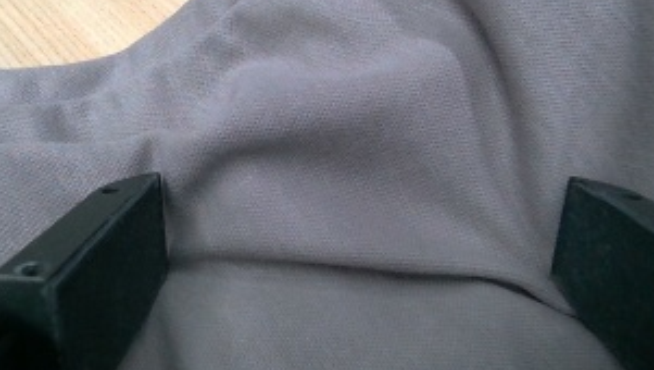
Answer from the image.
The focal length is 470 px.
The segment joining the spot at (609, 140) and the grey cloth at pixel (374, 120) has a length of 5 cm.
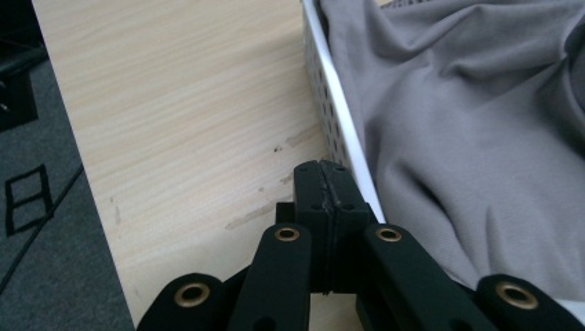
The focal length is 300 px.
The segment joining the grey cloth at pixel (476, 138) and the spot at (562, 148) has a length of 5 cm.
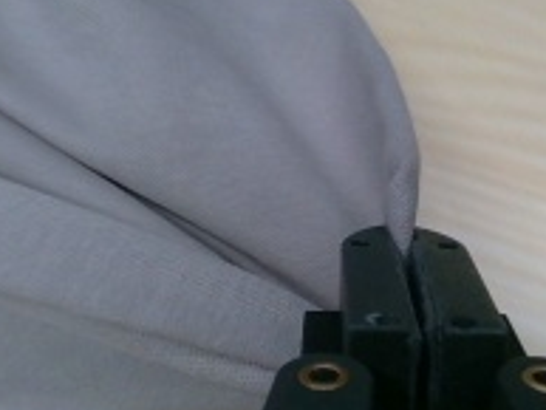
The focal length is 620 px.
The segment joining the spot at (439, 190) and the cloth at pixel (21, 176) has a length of 12 cm.
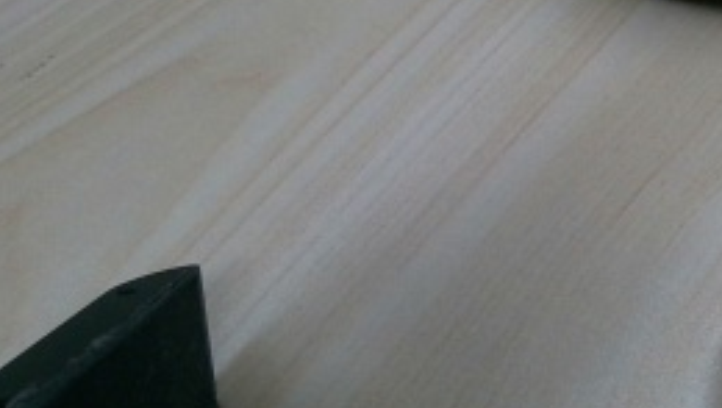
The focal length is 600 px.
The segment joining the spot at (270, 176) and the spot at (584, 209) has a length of 6 cm.
